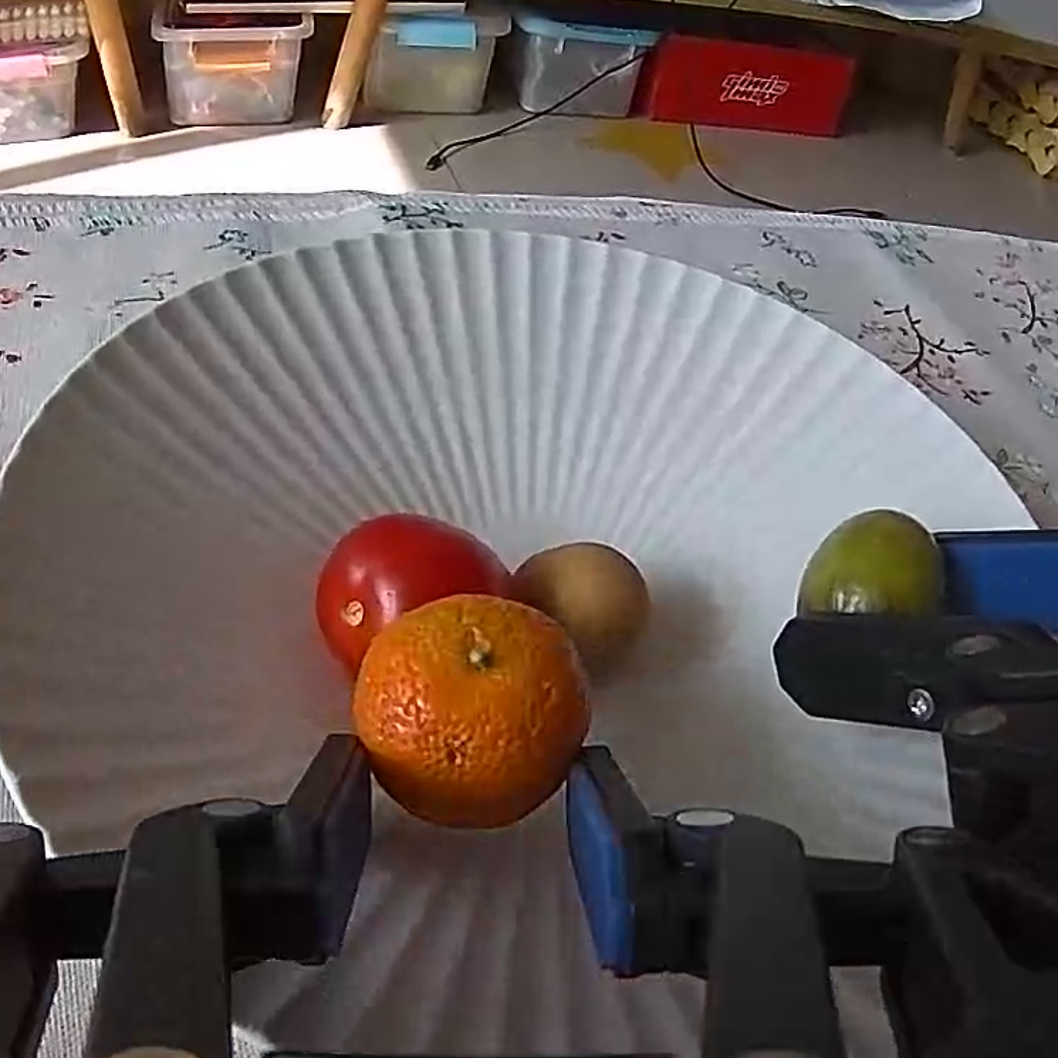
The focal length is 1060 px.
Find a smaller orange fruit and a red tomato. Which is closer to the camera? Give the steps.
Smaller orange fruit: at (470, 703), depth ≈ 14.5 cm
Red tomato: at (392, 561), depth ≈ 18.6 cm
Depths: 14.5 < 18.6
Closer: smaller orange fruit
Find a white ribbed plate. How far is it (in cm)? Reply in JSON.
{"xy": [534, 389], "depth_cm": 24.9}
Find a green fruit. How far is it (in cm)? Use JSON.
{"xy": [881, 561], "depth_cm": 17.8}
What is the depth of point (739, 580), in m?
0.228
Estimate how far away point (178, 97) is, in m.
1.052
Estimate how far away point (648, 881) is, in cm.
10.3
